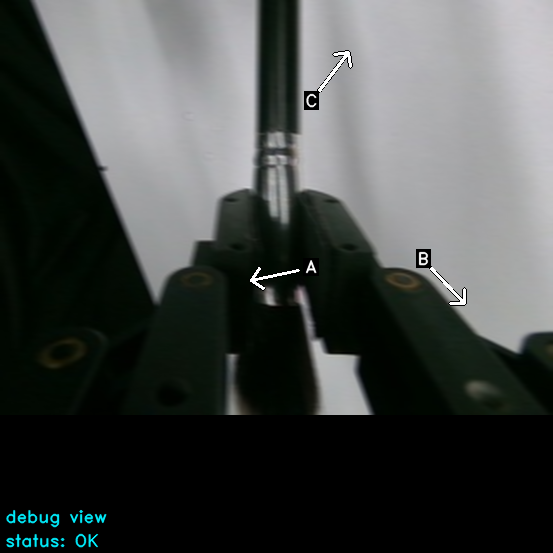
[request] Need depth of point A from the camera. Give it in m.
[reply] 0.077
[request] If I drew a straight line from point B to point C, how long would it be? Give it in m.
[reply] 0.139
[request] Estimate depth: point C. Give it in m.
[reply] 0.183
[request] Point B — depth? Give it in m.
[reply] 0.199
